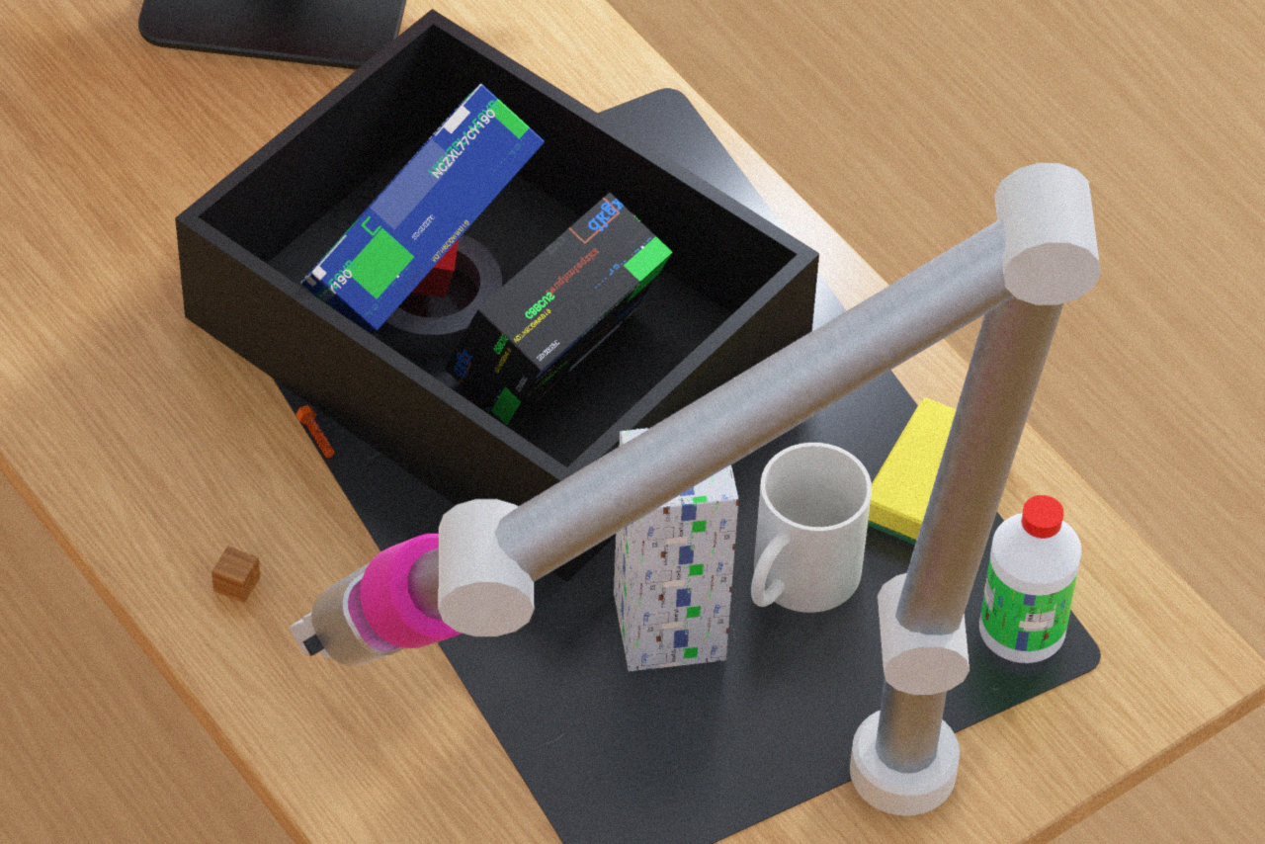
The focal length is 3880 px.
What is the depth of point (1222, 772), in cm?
385.1
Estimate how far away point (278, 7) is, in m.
3.304
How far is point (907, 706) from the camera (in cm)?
274.1
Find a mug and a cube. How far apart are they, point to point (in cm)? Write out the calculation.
Mug: at (810, 528), depth ≈ 285.6 cm
Cube: at (235, 574), depth ≈ 291.4 cm
Difference across the image ≈ 43.1 cm
Depth difference = 291.4 − 285.6 = 5.8 cm
Distance = √(difference across the image² + depth difference²) = √(43.1² + 5.8²) = 43.5 cm
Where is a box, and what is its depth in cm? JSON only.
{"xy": [678, 576], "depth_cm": 281.2}
